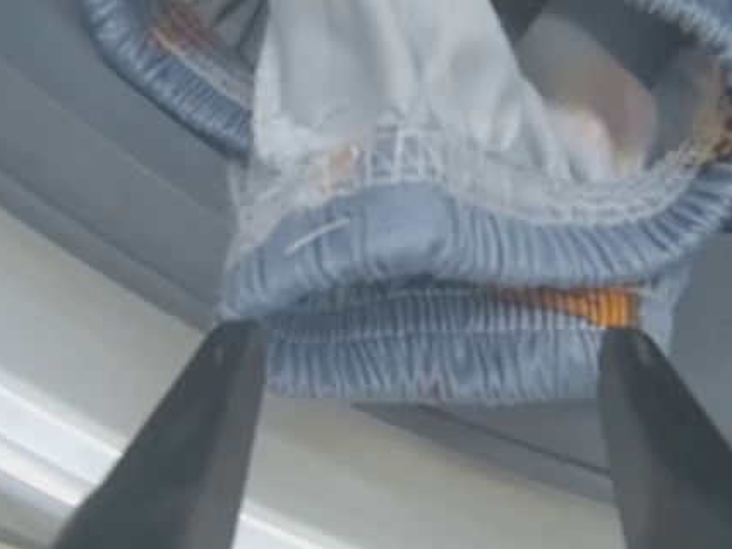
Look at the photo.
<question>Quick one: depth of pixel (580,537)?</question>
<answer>Roughly 18.0 centimeters.</answer>
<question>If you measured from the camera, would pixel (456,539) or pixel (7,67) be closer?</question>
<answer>Pixel (7,67).</answer>
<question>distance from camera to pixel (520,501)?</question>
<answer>Roughly 18.0 centimeters.</answer>
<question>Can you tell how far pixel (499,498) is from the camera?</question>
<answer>Roughly 18.2 centimeters.</answer>
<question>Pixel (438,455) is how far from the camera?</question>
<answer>Roughly 18.0 centimeters.</answer>
